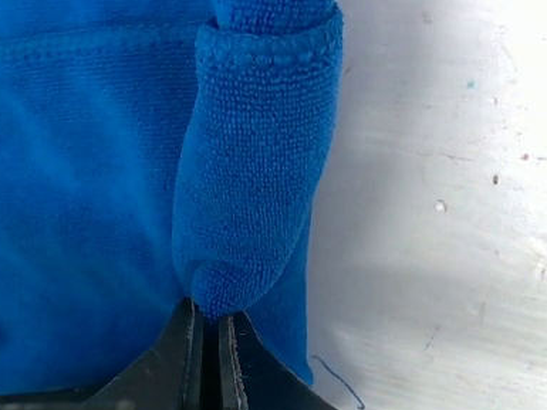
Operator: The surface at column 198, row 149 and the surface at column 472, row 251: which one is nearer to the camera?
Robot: surface at column 198, row 149
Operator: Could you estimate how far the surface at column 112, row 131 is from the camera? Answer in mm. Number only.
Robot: 136
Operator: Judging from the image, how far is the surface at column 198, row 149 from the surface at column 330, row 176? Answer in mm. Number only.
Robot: 46
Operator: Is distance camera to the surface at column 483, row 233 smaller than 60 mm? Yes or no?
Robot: no
